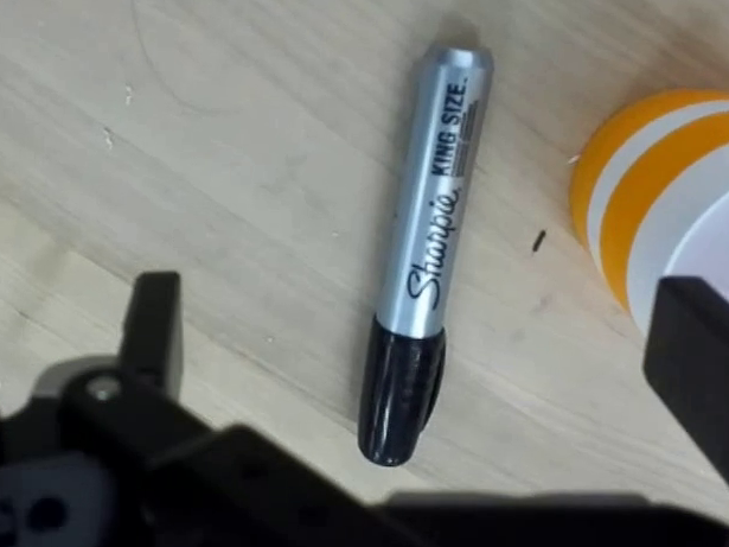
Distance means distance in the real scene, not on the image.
Could you work out the distance between the spot at pixel <126, 56> and the spot at pixel <637, 273>?
Between the spot at pixel <126, 56> and the spot at pixel <637, 273>, the distance is 15.8 cm.

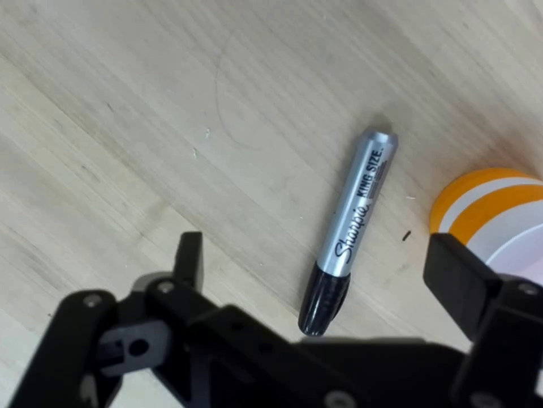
Could you work out the distance between the spot at pixel <146, 379> and the spot at pixel <430, 90>?
Between the spot at pixel <146, 379> and the spot at pixel <430, 90>, the distance is 29.4 cm.

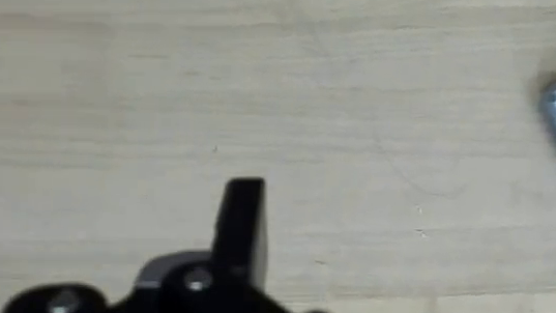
Could you work out the distance between the spot at pixel <420, 175> and the spot at pixel <394, 271>?
Between the spot at pixel <420, 175> and the spot at pixel <394, 271>, the distance is 5.9 cm.

